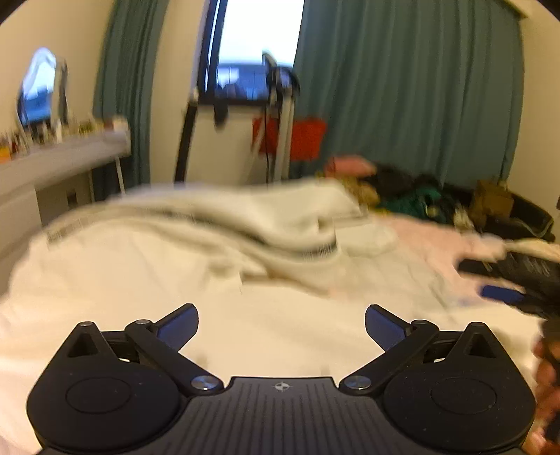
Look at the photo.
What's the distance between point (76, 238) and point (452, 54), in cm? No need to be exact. ~206 centimetres
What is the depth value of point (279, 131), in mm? ~1067 millimetres
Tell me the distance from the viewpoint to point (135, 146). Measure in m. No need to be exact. ~1.54 metres
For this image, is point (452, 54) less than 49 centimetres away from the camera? no
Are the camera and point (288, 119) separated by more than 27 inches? yes
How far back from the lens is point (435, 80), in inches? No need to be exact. ~47 inches
